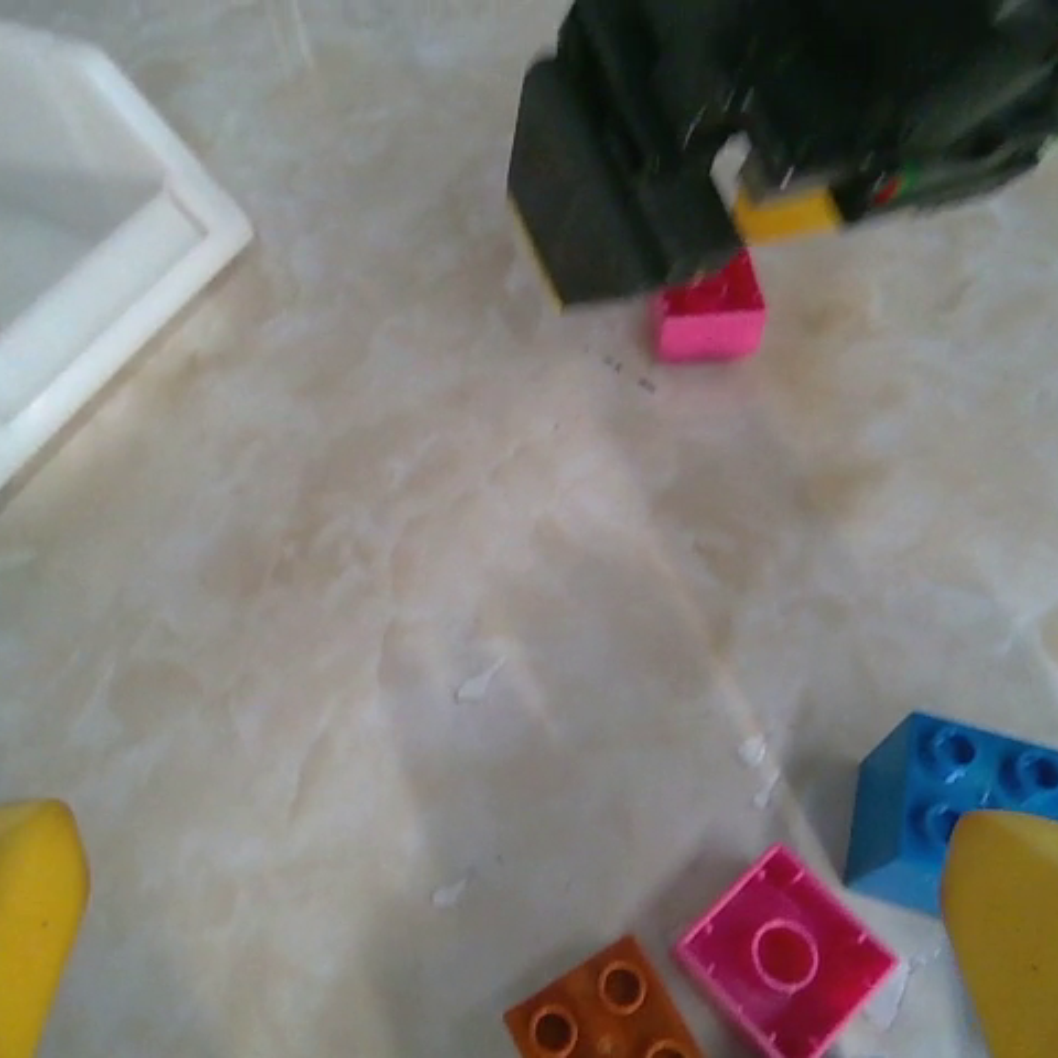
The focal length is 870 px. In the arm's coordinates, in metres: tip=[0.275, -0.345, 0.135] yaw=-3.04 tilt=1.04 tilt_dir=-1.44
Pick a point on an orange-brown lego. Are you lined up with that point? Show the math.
Orange-brown lego: pixel (602, 1012)
Going straight down, the gripper lands at: (529, 981)
Gap right in the image ≈ 0.015 m
Gap up in the image ≈ -0.008 m
Image right, in the arm's axes = (cos(yaw), sin(yaw)) = (cos(-3.04), sin(-3.04)) = (-0.995, -0.101)
Image up, in the arm's axes = (-sin(yaw), cos(yaw)) = (0.101, -0.995)
Move = gap right × image right + gap up × image up = 0.015 × (-0.995, -0.101) + (-0.008) × (0.101, -0.995) = (-0.016, 0.006) m
Goal = tip + move = (0.275, -0.345) + (-0.016, 0.006) = (0.259, -0.339) m
Length of the move = √((-0.016)² + 0.006²) = 0.017 m
Lined up (within 0.02 m)? 0.017 < 0.02, so yes
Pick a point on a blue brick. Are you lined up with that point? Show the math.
Blue brick: pixel (937, 770)
Going straight down, the gripper lands at: (529, 981)
Gap right in the image ≈ 0.083 m
Gap up in the image ≈ 0.034 m
Image right, in the arm's axes = (cos(yaw), sin(yaw)) = (cos(-3.04), sin(-3.04)) = (-0.995, -0.101)
Image up, in the arm's axes = (-sin(yaw), cos(yaw)) = (0.101, -0.995)
Move = gap right × image right + gap up × image up = 0.083 × (-0.995, -0.101) + 0.034 × (0.101, -0.995) = (-0.079, -0.042) m
Goal = tip + move = (0.275, -0.345) + (-0.079, -0.042) = (0.196, -0.387) m
Length of the move = √((-0.079)² + (-0.042)²) = 0.089 m
Lined up (within 0.02 m)? 0.089 ≥ 0.02, so no
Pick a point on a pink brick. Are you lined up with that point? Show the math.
Pink brick: pixel (779, 953)
Going straight down, the gripper lands at: (529, 981)
Gap right in the image ≈ 0.052 m
Gap up in the image ≈ 0.004 m
Image right, in the arm's axes = (cos(yaw), sin(yaw)) = (cos(-3.04), sin(-3.04)) = (-0.995, -0.101)
Image up, in the arm's axes = (-sin(yaw), cos(yaw)) = (0.101, -0.995)
Move = gap right × image right + gap up × image up = 0.052 × (-0.995, -0.101) + 0.004 × (0.101, -0.995) = (-0.051, -0.009) m
Goal = tip + move = (0.275, -0.345) + (-0.051, -0.009) = (0.224, -0.354) m
Length of the move = √((-0.051)² + (-0.009)²) = 0.052 m
Lined up (within 0.02 m)? 0.052 ≥ 0.02, so no
